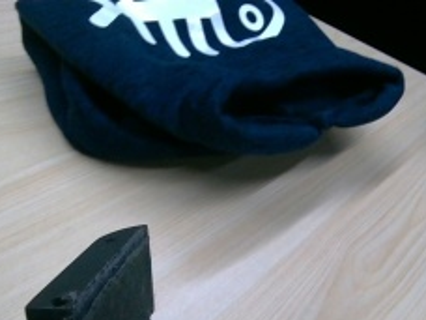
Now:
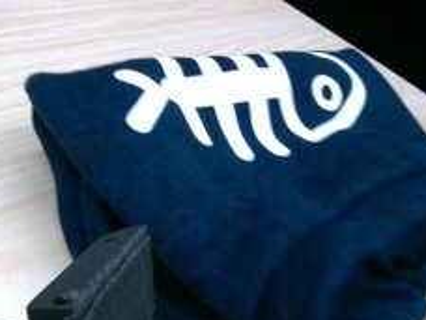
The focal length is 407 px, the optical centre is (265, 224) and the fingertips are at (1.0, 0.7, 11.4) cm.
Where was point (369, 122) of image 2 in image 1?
[285, 37]
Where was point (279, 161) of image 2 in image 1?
[209, 58]
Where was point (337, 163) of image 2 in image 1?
[252, 53]
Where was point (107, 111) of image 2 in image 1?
[75, 14]
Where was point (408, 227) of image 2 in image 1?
[295, 76]
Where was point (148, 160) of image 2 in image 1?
[106, 40]
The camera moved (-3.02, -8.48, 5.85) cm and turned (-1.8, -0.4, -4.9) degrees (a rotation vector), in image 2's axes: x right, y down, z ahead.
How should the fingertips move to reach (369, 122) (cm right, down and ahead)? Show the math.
Match in image 1: (285, 37)
Lens distortion: small
Corrected for the turn = (285, 37) rotated by (1.8, 0.4, 4.9) degrees = (305, 24)
Parallax in y = 24 − 122 = -98 px
Pixels from centre = 24 − 224 = -200 px
Depth = (focal length × move down − pixels from centre × move ahead) / parallax = (407 × (-8.48) − (-200) × 5.85) / (-98) = (-3451.36 − (-1170)) / (-98) = -2281.36 / (-98) = 23.3 cm
Right of the camera = (x − centre x) × depth / focal length = (369 − 265) × 23.3 / 407 = 6.0 cm
Down from the camera = (y − centre y) × depth / focal length = (122 − 224) × 23.3 / 407 = -5.8 cm
Offset = (right, down, depth) − fingertips = (6.0, -5.8, 23.3) − (1.0, 0.7, 11.4) = (5.0, -6.5, 11.9) cm
If I closed now, would that point be between the fingertips? no
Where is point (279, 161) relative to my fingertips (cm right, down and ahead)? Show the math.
Match in image 1: (209, 58)
Lens distortion: small
Corrected for the turn = (209, 58) rotated by (1.8, 0.4, 4.9) degrees = (226, 39)
Parallax in y = 39 − 161 = -122 px
Pixels from centre = 39 − 224 = -185 px
Depth = (focal length × move down − pixels from centre × move ahead) / parallax = (407 × (-8.48) − (-185) × 5.85) / (-122) = (-3451.36 − (-1082.25)) / (-122) = -2369.11 / (-122) = 19.4 cm
Right of the camera = (x − centre x) × depth / focal length = (279 − 265) × 19.4 / 407 = 0.7 cm
Down from the camera = (y − centre y) × depth / focal length = (161 − 224) × 19.4 / 407 = -3.0 cm
Offset = (right, down, depth) − fingertips = (0.7, -3.0, 19.4) − (1.0, 0.7, 11.4) = (-0.3, -3.7, 8.0) cm
If I closed now, would that point be between the fingertips? no
